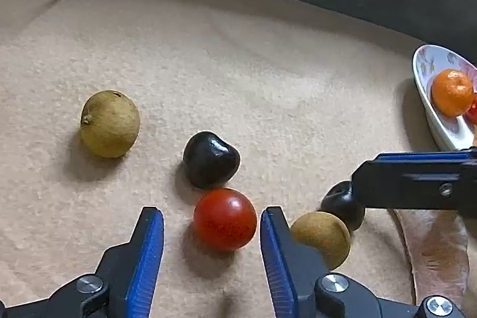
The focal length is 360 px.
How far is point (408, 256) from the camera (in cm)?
16.4
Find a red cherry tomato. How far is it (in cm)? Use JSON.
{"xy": [224, 215], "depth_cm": 12.9}
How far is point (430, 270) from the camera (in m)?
0.149
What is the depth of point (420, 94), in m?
0.219
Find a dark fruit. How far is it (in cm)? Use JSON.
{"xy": [211, 162], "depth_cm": 14.8}
